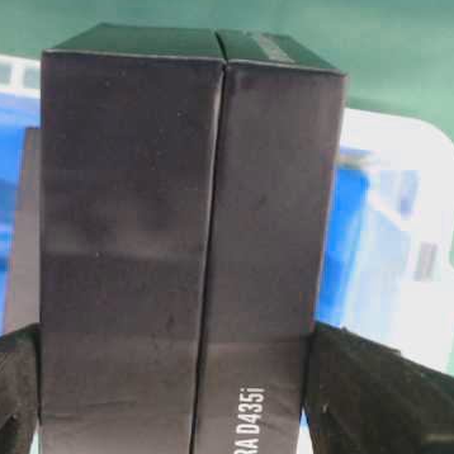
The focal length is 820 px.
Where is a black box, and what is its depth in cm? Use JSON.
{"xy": [283, 95], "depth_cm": 12.7}
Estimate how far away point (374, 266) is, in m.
0.39
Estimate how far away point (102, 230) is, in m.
0.13
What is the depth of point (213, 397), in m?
0.15
